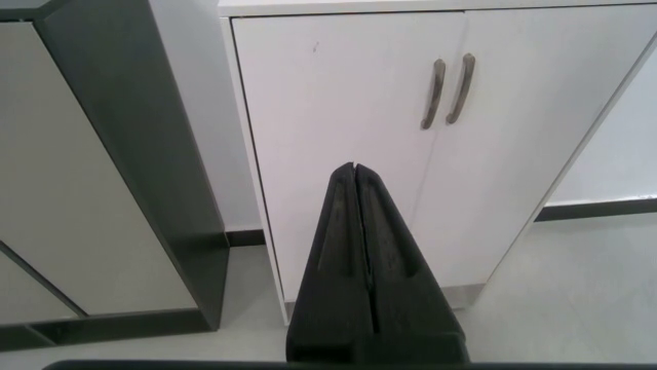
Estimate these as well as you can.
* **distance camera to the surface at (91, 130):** 41.9 cm
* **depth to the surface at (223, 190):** 89.4 cm
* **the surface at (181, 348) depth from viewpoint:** 83.4 cm
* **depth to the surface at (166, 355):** 80.8 cm
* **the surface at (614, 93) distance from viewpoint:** 45.4 cm
